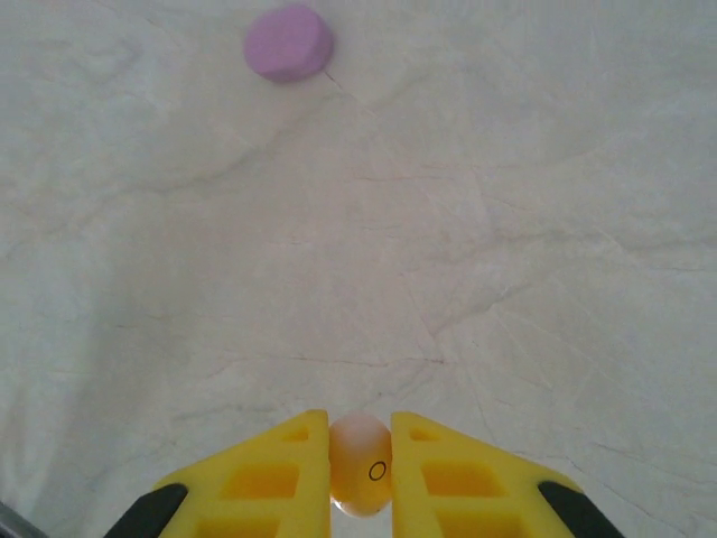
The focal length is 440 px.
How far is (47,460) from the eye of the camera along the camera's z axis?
0.431 meters

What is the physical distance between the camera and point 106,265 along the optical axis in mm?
393

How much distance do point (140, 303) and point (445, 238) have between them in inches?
10.47

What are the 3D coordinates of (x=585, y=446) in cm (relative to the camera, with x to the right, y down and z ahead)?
(12.4, 9.4, 23.4)

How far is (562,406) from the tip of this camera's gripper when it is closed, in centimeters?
18.8

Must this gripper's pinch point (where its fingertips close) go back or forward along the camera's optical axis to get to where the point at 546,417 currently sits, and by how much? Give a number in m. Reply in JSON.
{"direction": "forward", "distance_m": 0.149}

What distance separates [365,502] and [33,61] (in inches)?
21.30

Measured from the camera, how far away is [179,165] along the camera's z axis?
0.354 metres

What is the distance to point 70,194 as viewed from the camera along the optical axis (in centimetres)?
41.4

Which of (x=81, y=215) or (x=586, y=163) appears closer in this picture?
(x=586, y=163)

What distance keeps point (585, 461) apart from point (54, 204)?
487 millimetres

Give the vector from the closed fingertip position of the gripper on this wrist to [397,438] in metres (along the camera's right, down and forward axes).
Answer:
(0.006, -0.006, -0.016)

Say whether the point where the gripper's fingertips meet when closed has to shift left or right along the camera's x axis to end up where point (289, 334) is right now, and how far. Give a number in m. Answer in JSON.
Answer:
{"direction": "left", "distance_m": 0.046}

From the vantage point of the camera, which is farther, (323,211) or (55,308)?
(55,308)

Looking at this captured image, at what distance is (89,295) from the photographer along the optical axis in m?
0.403

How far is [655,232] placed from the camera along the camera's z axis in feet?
0.721

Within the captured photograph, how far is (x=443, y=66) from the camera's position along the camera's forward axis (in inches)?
10.42

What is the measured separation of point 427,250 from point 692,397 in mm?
153

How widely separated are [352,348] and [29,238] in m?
0.370

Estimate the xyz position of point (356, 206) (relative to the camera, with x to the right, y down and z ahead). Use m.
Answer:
(0.002, -0.042, 0.289)

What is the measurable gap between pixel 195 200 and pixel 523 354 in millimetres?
264

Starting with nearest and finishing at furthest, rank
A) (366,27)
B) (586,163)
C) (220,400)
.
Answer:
(586,163), (366,27), (220,400)

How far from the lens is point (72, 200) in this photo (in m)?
0.413

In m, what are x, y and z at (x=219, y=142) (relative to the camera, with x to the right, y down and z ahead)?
(-0.103, -0.098, 0.337)

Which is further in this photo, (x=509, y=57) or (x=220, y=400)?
(x=220, y=400)

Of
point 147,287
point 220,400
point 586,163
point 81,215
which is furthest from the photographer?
point 81,215

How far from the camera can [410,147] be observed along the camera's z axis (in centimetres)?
27.4
